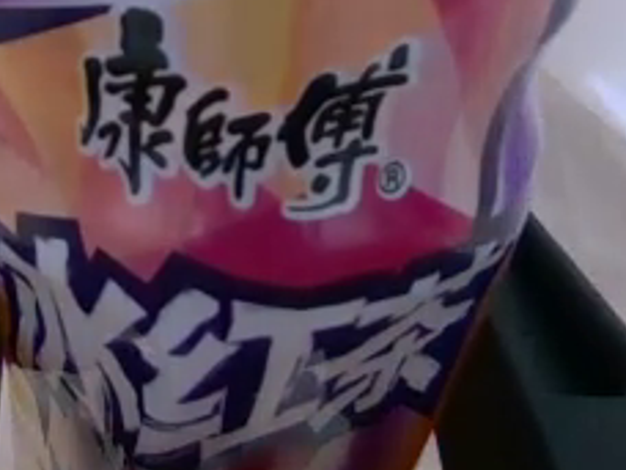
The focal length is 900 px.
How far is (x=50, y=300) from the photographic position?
0.253ft

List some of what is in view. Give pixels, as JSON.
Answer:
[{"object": "bottle", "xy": [256, 141]}]

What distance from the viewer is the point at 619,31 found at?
0.191 m

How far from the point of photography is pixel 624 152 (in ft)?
0.736

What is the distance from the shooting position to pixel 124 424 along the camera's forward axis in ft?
0.277

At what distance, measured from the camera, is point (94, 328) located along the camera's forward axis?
77mm

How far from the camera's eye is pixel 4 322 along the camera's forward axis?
8.7cm

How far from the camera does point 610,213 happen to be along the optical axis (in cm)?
25.1
